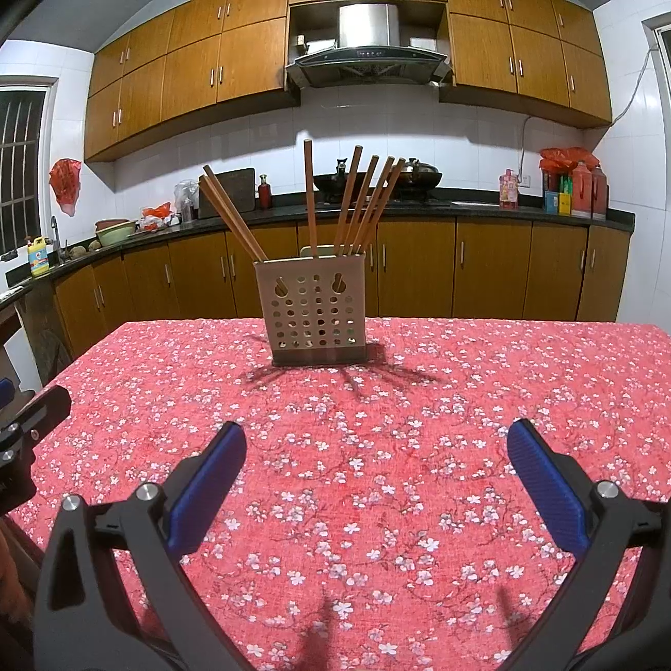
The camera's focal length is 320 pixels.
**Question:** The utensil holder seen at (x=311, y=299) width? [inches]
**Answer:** 5.0 inches

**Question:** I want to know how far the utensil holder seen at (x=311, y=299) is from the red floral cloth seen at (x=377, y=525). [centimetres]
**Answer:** 26.2 centimetres

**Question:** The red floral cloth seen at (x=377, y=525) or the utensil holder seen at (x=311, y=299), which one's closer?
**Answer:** The red floral cloth

